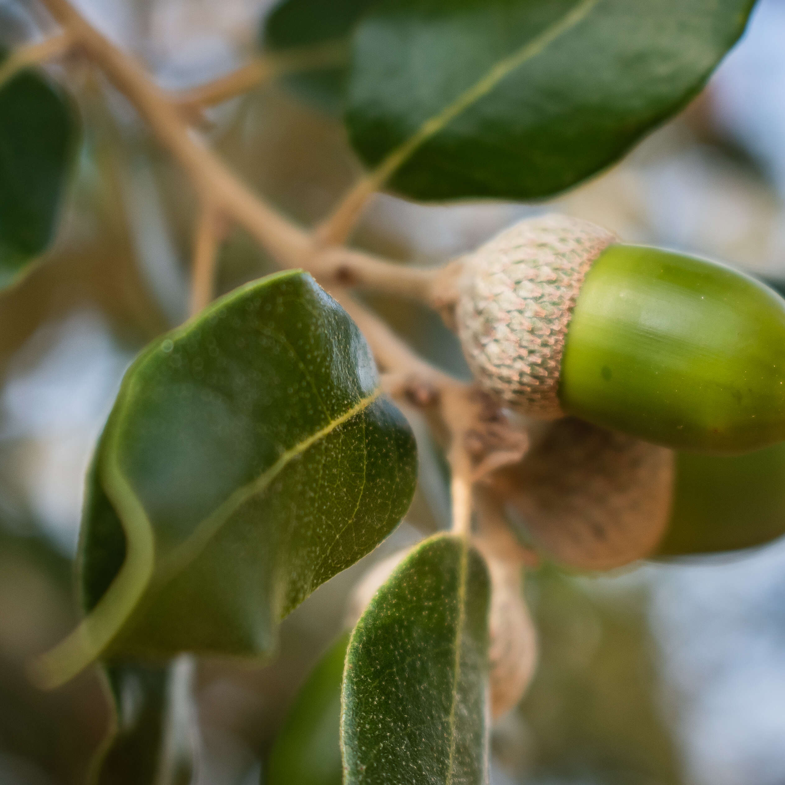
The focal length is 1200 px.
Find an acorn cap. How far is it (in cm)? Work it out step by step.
Pixel: (524, 306)
Edge pixels: (501, 398), (550, 214)
Span in pixels = sqrt((550 - 501)**2 + (398 - 214)**2) = 190 px
Actual span ~ 1.5 cm
Distance = focal length * actual span / span in pixels = 1200 * 1.5 / 190 = 9.5 cm
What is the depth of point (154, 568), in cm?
5.8
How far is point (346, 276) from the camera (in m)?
0.104
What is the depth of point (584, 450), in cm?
10.5
